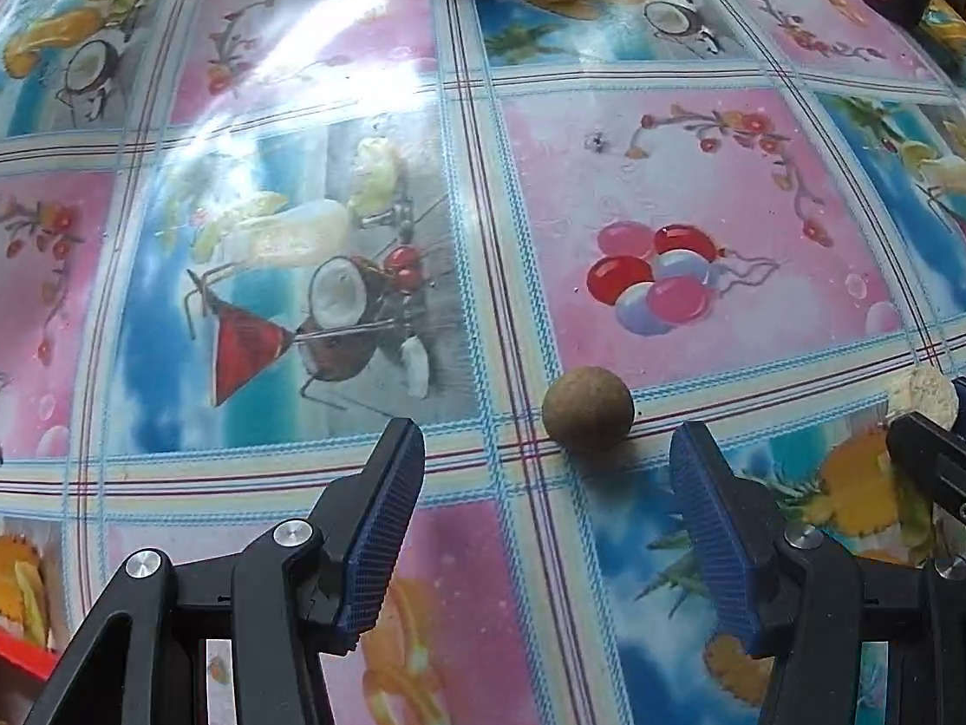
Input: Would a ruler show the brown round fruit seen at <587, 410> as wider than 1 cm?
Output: Yes.
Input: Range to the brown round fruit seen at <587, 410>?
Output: The depth is 125 mm.
